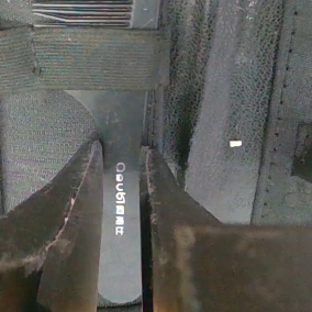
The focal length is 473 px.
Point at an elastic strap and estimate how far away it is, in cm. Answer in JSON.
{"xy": [9, 58], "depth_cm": 13.1}
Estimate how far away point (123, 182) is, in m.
0.15
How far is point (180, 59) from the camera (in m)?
0.14
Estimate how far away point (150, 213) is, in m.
0.09
